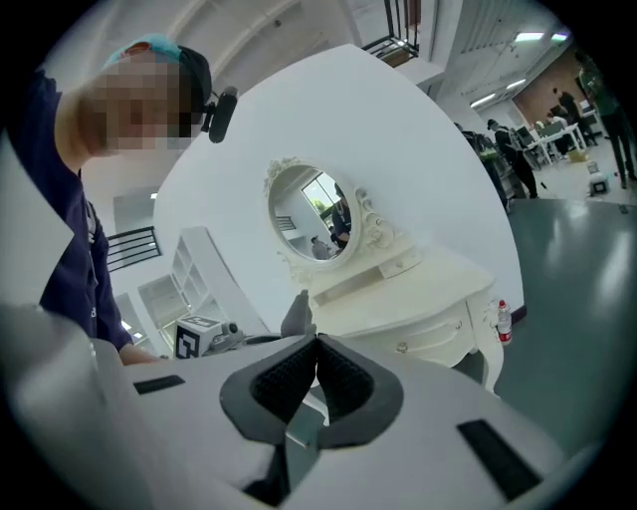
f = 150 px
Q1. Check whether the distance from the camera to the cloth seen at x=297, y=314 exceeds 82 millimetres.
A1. yes

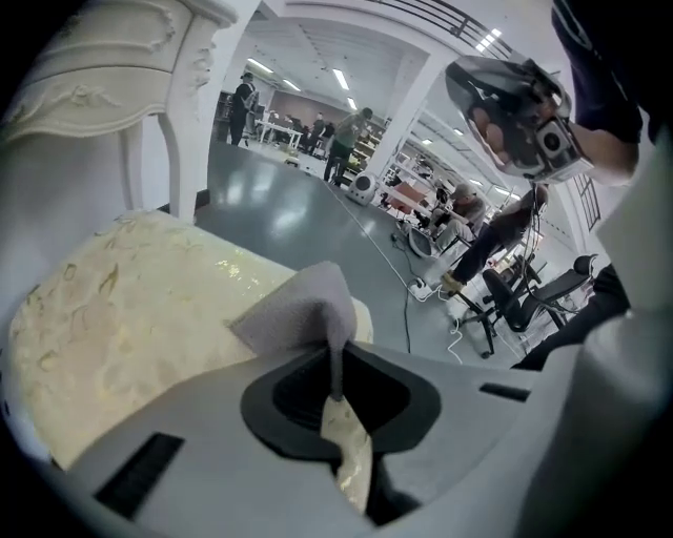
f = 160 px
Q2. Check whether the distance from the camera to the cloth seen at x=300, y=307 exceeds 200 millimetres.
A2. no

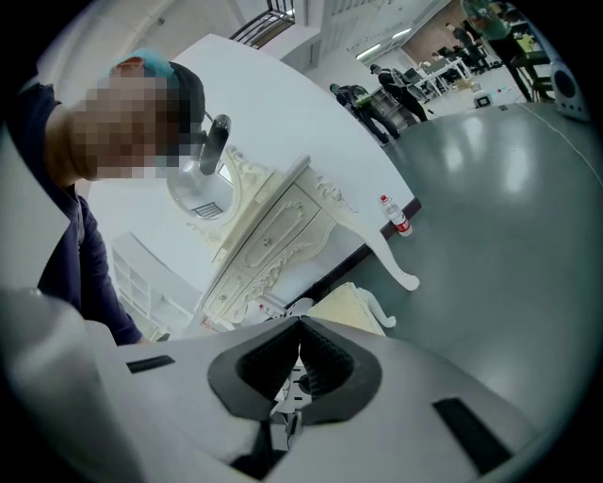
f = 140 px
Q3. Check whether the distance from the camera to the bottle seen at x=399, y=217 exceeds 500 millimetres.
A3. yes

